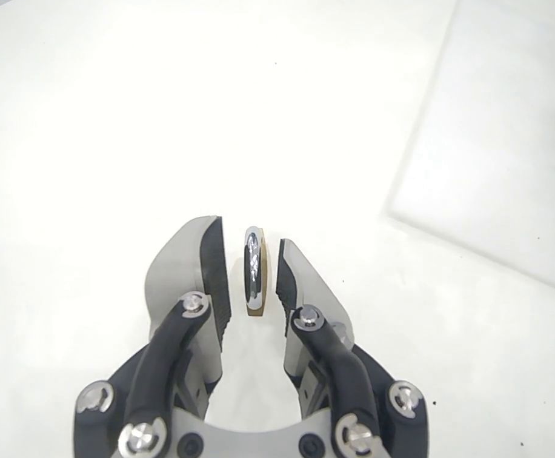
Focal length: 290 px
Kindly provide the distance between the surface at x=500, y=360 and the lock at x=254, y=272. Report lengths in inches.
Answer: About 6.2 in, straight-line.
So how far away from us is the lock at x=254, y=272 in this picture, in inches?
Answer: Estimated at 4.8 in.
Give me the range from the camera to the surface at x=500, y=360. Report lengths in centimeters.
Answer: 16.6 cm.
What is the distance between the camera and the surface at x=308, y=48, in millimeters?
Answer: About 217 mm from the camera.
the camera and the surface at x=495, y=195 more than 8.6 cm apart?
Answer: yes
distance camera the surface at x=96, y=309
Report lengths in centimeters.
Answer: Estimated at 16.7 cm.
